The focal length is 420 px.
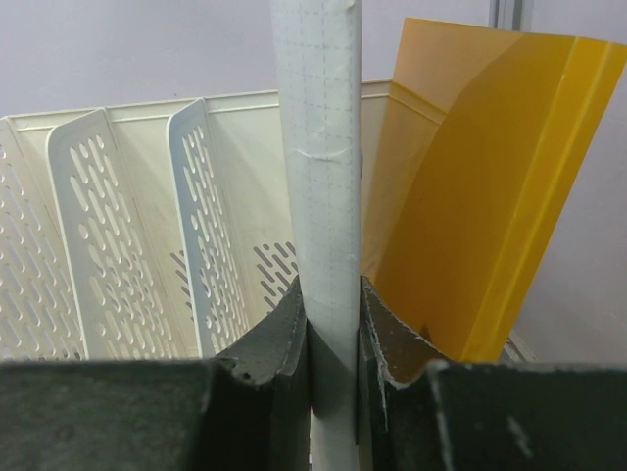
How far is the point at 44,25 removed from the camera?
39.5 cm

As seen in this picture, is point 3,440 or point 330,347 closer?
point 3,440

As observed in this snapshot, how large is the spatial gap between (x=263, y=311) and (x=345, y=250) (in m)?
0.354

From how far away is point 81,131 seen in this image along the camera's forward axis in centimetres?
31.4

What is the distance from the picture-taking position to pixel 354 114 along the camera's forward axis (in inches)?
2.91

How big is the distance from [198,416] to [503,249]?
0.104m

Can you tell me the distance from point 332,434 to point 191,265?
194 mm

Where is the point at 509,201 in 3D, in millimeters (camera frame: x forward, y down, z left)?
(114, -9, -54)

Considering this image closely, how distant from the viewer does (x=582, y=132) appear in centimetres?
9.7

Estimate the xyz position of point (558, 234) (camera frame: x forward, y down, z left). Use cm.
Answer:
(38.9, -0.1, -23.4)

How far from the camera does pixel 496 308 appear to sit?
0.125 m

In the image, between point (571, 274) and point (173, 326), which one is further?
point (173, 326)

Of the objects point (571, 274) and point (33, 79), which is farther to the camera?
point (33, 79)

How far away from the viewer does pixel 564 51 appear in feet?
0.307

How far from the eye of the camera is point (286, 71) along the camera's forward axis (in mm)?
73

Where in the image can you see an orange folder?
(485,196)

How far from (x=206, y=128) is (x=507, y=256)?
279mm

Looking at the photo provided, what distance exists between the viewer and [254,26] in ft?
1.328
